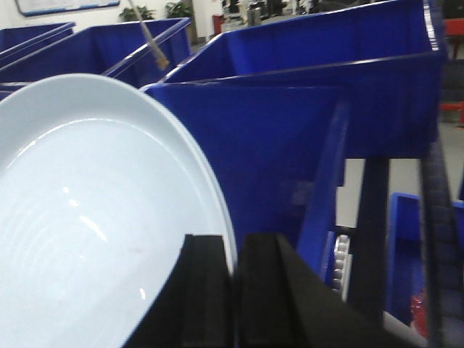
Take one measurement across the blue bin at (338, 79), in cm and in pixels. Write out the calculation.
True span ≈ 46.2 cm
Edge pixels: (164, 81), (440, 78)
Span in pixels = √((440 - 164)² + (81 - 78)²) = 276 px
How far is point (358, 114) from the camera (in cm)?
56.4
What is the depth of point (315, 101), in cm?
53.5
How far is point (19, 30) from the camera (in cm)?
127.0
